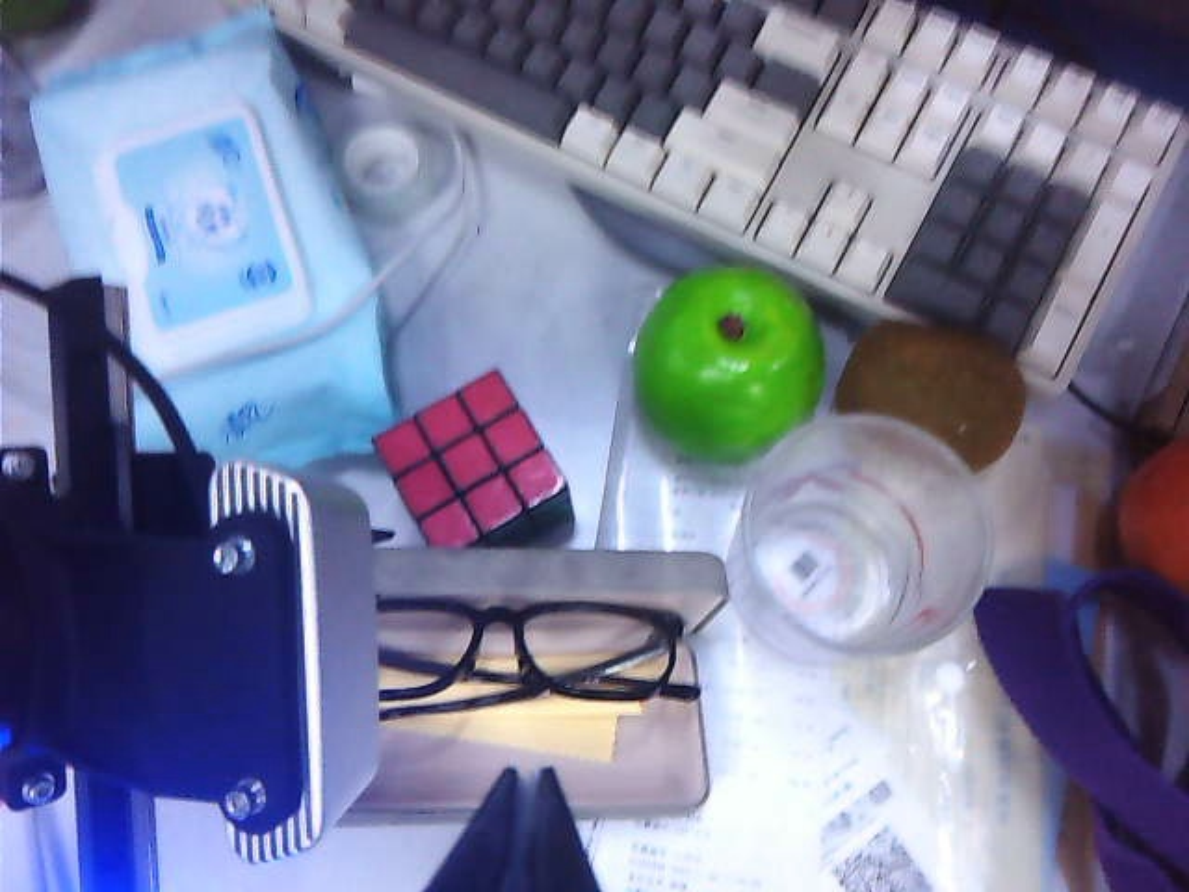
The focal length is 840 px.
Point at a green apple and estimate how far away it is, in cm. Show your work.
Position in the image: (729, 363)
Edges: (648, 420), (805, 301)
Apparent span = √((805 − 648)² + (420 − 301)²) = 197 px
Physical span ≈ 7.7 cm
Distance from the camera = focal length × physical span / apparent span = 840 × 7.7 / 197 = 32.8 cm
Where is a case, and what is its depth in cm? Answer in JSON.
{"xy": [651, 766], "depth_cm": 34.0}
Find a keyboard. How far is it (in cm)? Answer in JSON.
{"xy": [781, 112], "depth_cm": 37.6}
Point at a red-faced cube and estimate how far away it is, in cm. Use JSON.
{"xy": [474, 456], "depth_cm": 32.4}
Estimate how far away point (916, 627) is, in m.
0.330
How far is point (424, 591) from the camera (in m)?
0.271
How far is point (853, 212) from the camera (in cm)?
36.6
